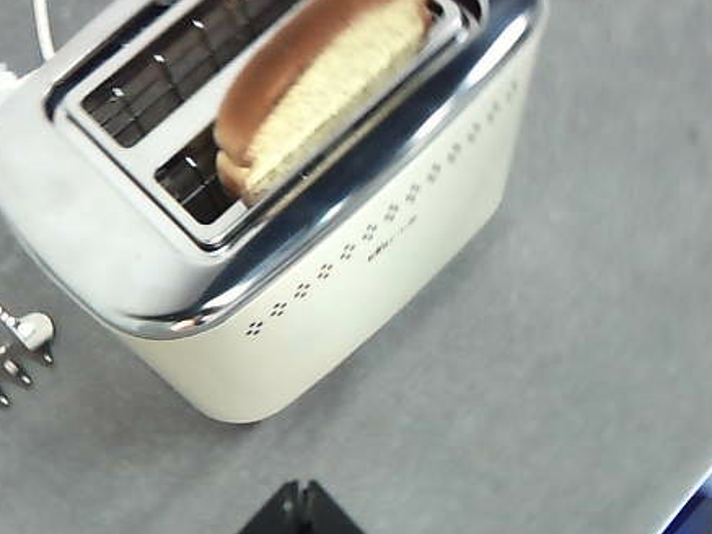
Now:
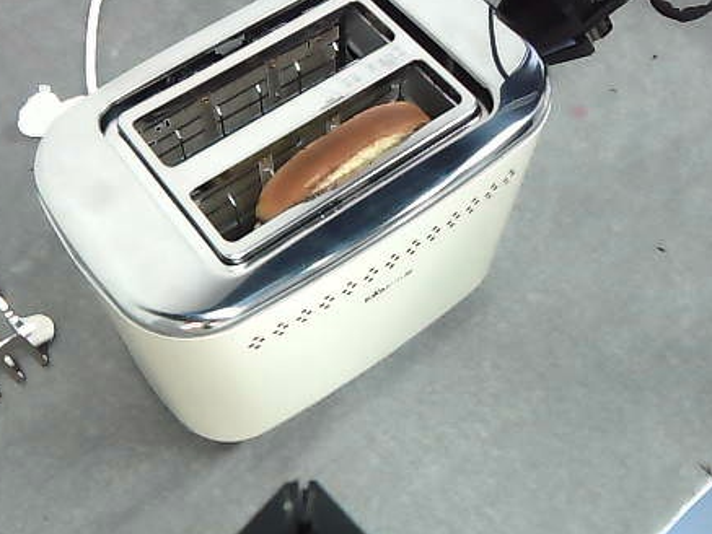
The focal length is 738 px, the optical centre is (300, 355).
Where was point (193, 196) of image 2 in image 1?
[157, 177]
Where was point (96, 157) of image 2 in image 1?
[46, 149]
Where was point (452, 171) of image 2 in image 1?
[444, 101]
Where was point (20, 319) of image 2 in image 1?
[17, 320]
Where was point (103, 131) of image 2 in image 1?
[50, 117]
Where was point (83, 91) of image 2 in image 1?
[40, 63]
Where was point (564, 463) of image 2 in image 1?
[610, 393]
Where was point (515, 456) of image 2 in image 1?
[556, 393]
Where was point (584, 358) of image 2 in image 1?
[619, 275]
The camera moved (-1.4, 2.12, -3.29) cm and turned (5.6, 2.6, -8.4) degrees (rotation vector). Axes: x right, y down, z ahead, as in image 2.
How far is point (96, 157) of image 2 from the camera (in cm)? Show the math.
Match in image 1: (46, 149)
Lens distortion: small
Corrected for the turn = (46, 149) rotated by (-5.6, -2.6, 8.4) degrees = (42, 185)
Parallax in x = 42 - 96 = -54 px
Pixels from centre = 42 - 300 = -258 px
Depth = (focal length · move right - pixels from centre · move ahead) / parallax = (738 · (-1.4) - (-258) · (-3.29)) / (-54) = (-1033.2 - 848.82) / (-54) = -1882.02 / (-54) = 34.9 cm
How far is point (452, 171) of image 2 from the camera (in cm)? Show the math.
Match in image 1: (444, 101)
Lens distortion: small
Corrected for the turn = (444, 101) rotated by (-5.6, -2.6, 8.4) degrees = (435, 201)
Parallax in y = 201 - 171 = 30 px
Pixels from centre = 201 - 355 = -154 px
Depth = (focal length · move down - pixels from centre · move ahead) / parallax = (738 · 2.12 - (-154) · (-3.29)) / 30 = (1564.56 - 506.66) / 30 = 1057.9 / 30 = 35.3 cm
